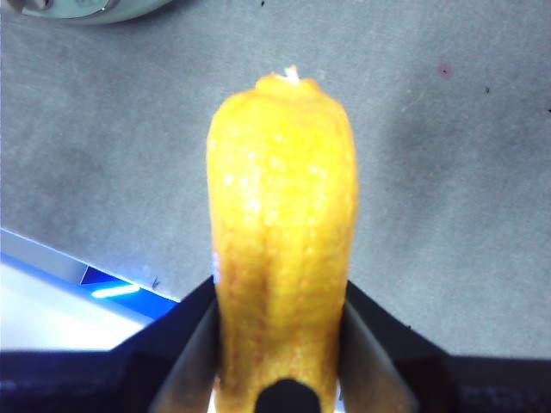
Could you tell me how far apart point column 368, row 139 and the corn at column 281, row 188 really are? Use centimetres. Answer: Around 24.7 centimetres.
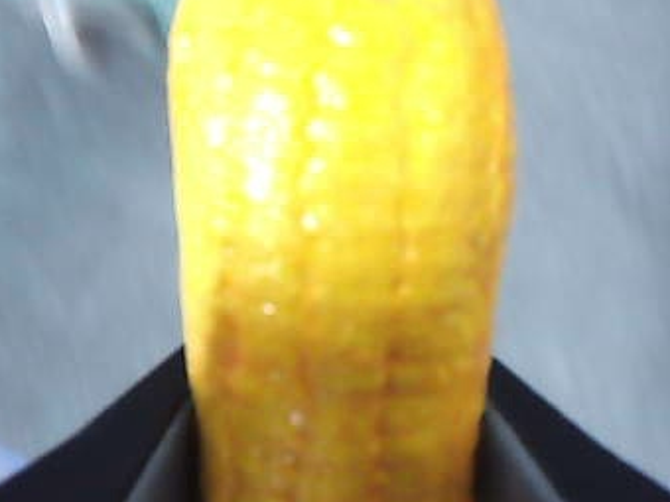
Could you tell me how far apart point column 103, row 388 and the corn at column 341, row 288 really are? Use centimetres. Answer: Around 28.1 centimetres.
